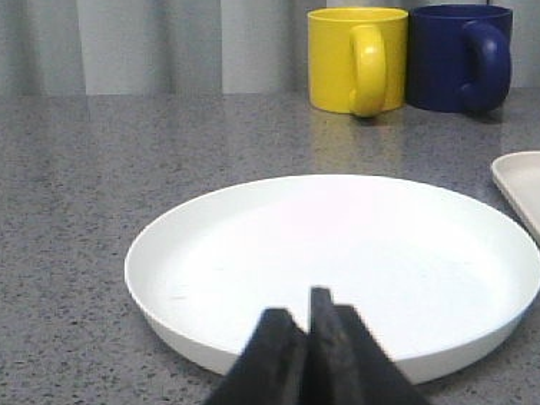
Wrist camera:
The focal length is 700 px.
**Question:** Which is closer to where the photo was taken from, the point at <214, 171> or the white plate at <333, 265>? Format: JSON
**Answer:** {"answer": "white plate at <333, 265>"}

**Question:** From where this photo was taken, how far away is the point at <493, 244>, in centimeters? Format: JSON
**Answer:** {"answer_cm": 33.9}

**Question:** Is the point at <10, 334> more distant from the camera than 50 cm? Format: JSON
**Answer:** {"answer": false}

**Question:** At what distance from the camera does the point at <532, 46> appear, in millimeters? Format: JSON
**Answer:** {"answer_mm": 670}

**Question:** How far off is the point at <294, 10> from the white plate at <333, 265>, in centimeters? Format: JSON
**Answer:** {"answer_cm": 40.7}

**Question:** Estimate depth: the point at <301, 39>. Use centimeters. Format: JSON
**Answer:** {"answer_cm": 70.1}

